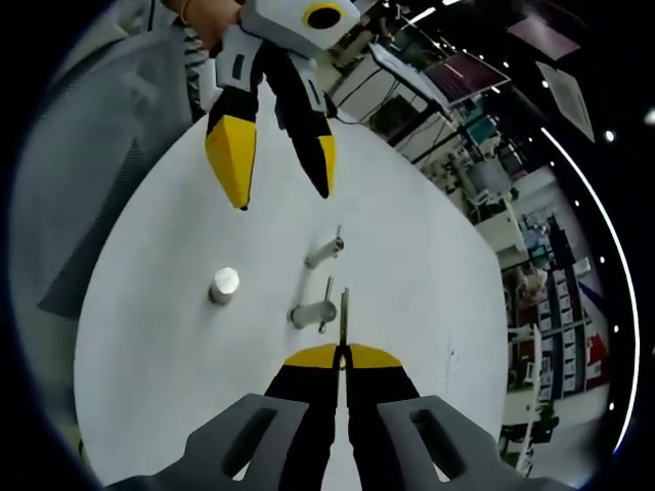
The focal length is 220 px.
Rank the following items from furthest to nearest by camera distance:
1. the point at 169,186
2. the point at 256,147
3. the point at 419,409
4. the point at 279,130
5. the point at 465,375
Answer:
the point at 465,375 > the point at 279,130 > the point at 256,147 > the point at 169,186 > the point at 419,409

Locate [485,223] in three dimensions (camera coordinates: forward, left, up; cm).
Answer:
(291.6, -238.1, 43.1)

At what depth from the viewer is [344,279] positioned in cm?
28.1

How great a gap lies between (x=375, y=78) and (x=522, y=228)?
14.004ft

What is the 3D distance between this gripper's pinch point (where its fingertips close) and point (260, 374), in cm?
11.5

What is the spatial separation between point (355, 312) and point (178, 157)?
0.305 m

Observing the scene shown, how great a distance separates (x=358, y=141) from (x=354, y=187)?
15.1cm

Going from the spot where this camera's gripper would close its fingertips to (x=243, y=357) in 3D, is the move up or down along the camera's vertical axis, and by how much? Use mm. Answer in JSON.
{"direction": "down", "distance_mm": 42}

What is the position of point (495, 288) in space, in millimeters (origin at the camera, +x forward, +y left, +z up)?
(703, -639, -158)

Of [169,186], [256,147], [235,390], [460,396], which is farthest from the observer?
[460,396]

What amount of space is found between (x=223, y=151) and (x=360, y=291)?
24.8 cm

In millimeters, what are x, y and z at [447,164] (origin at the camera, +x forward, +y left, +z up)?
(2590, -1526, 1201)

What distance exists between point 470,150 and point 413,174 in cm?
256.0

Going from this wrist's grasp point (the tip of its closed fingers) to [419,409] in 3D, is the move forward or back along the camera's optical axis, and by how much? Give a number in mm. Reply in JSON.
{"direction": "back", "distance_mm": 76}

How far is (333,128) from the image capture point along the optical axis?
0.400m

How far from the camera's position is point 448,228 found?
553 millimetres

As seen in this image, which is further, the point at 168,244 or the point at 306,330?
the point at 306,330

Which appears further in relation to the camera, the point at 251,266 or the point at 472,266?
the point at 472,266

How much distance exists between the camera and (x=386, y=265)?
0.340 meters

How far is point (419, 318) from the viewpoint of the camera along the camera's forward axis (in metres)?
0.345

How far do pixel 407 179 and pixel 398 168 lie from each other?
0.036m

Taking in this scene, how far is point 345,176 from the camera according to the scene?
14.20 inches

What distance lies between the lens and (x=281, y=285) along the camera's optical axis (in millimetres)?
229

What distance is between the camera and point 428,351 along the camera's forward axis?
0.331 meters

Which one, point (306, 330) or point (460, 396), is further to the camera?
point (460, 396)

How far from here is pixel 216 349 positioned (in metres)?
0.165

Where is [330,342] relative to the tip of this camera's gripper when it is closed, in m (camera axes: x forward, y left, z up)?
(0.112, 0.014, -0.046)
